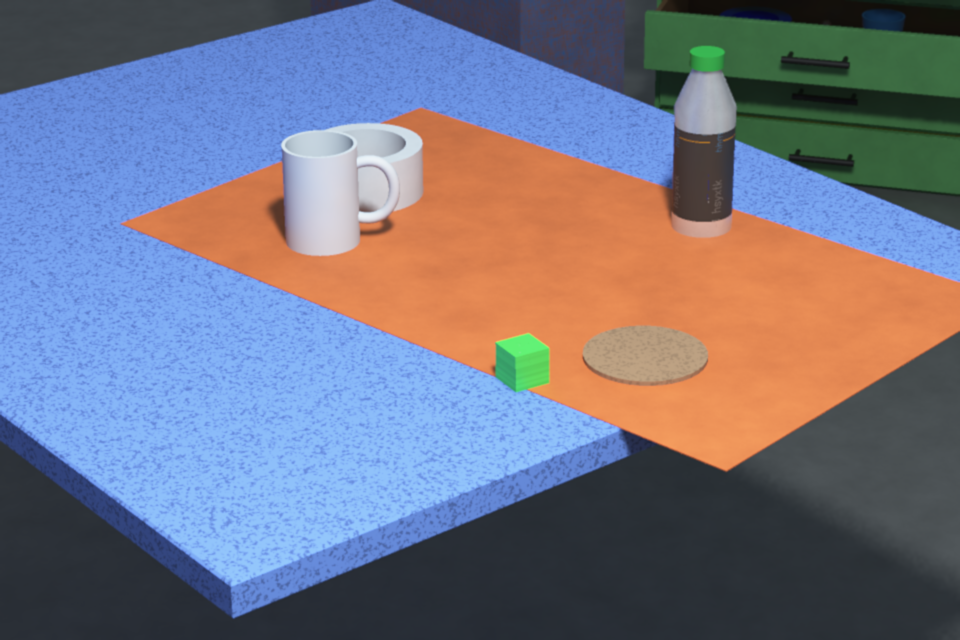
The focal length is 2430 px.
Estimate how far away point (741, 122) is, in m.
3.95
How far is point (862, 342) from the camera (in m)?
1.97
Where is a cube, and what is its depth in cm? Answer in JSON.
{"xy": [522, 362], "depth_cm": 188.7}
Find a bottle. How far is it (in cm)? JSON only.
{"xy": [704, 148], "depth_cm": 212.4}
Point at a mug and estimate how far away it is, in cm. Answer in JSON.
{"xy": [328, 192], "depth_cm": 210.8}
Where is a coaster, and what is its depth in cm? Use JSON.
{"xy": [645, 355], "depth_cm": 194.3}
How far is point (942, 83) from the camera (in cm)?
370.0
